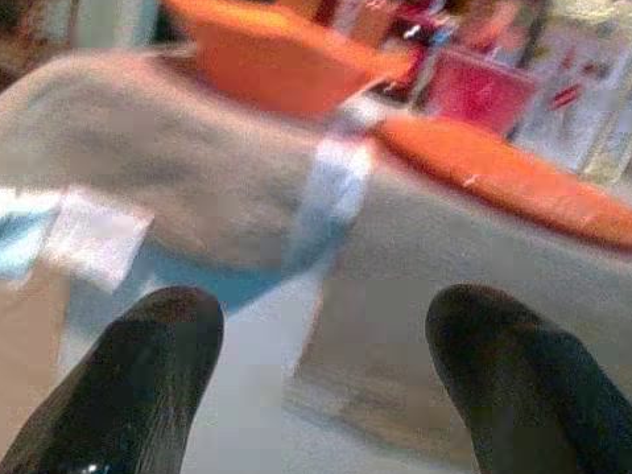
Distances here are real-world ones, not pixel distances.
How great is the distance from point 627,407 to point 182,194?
0.317 meters

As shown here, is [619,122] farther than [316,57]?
Yes

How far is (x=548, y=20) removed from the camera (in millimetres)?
651

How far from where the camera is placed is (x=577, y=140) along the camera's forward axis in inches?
24.81

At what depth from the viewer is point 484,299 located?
0.094m

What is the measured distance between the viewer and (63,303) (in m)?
0.431

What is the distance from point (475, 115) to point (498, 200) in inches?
11.83

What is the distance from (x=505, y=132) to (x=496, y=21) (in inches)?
4.77

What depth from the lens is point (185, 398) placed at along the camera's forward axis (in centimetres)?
8.1

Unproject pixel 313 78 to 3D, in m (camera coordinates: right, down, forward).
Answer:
(-0.002, -0.105, 0.358)

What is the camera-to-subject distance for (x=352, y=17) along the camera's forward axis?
0.685 meters

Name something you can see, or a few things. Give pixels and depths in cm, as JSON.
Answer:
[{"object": "pale cloth", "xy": [174, 194], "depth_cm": 35.3}]

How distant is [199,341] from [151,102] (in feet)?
0.912

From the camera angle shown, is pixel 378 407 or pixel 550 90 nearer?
pixel 378 407

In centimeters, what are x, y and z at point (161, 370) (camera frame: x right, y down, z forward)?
(-2.0, 1.7, 6.8)

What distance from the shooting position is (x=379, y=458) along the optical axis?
0.438 meters

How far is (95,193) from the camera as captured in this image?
1.193ft

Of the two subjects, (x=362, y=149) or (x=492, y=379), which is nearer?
(x=492, y=379)
